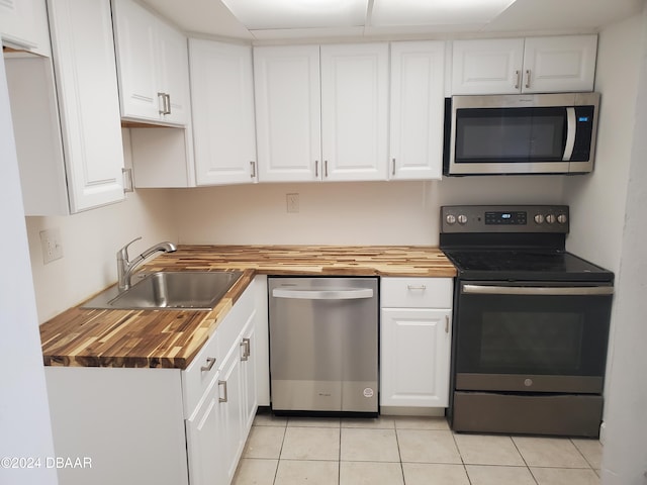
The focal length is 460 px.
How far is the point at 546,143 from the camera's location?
2.41m

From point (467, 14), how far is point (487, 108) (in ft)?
1.62

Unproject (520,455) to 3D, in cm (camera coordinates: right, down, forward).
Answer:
(98, 106, 227)

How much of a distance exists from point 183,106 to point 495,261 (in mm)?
1822

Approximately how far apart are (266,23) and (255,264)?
3.98 ft

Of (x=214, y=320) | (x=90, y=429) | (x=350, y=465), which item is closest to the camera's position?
(x=90, y=429)

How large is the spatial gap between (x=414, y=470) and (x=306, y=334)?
0.84 metres

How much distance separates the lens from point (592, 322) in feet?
7.43

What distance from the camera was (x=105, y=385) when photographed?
1.40 m

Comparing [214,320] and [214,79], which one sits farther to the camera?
[214,79]

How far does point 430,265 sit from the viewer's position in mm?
2459

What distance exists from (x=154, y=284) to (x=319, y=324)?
88 cm

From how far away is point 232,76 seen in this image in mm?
2443

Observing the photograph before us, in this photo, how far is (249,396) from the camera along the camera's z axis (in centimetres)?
231

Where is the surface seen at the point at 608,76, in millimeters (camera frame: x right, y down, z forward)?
(1427, -834, 2283)

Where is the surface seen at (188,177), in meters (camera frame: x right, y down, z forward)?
(-0.69, -0.34, 2.34)

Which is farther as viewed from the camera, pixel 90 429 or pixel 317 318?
pixel 317 318

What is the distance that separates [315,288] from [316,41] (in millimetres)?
1328

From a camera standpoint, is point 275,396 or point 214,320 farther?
point 275,396

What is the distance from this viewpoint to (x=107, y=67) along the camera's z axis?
60.2 inches

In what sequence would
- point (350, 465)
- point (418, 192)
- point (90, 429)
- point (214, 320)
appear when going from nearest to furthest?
1. point (90, 429)
2. point (214, 320)
3. point (350, 465)
4. point (418, 192)

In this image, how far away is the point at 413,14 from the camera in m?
2.11

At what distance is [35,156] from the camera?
1274 mm
